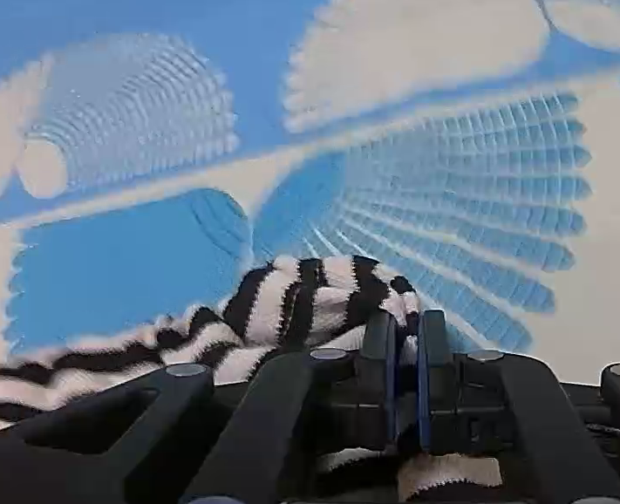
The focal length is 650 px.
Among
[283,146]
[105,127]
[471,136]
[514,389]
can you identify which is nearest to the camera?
[514,389]

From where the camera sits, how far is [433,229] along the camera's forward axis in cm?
23.7

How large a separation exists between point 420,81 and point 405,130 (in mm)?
31

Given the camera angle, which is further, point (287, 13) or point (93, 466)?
point (287, 13)

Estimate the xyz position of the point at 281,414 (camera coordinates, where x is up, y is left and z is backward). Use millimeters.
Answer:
(-21, 4, -83)

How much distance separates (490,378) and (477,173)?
15.8cm

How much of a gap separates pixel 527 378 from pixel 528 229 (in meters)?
0.14

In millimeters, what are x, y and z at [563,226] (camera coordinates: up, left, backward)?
(8, -89, -218)

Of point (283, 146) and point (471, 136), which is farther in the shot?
point (283, 146)

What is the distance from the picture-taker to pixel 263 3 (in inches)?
14.39

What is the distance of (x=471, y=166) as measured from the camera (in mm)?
247

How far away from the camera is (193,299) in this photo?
0.26 meters

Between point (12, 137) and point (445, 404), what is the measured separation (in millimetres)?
363

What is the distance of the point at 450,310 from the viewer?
216 mm

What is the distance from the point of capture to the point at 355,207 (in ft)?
0.84

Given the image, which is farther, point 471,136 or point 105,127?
point 105,127

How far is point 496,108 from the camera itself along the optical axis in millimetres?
259

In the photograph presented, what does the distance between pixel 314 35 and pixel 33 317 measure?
7.89 inches

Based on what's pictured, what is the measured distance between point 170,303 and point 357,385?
0.17 metres

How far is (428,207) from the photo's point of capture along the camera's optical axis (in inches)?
9.56

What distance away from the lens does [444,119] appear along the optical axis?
0.872ft

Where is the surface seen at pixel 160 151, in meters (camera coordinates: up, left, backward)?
(0.048, 0.075, -0.317)

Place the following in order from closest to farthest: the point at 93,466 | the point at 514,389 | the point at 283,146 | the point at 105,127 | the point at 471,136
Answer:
1. the point at 93,466
2. the point at 514,389
3. the point at 471,136
4. the point at 283,146
5. the point at 105,127
